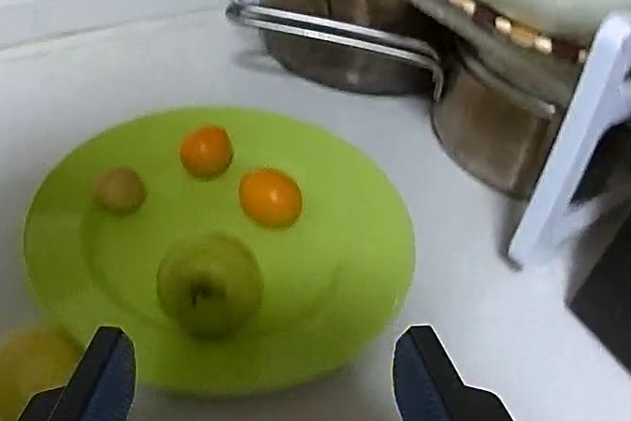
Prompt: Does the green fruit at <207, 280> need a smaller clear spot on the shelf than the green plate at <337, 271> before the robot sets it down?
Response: Yes.

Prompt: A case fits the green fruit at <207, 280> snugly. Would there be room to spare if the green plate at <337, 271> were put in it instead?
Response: No.

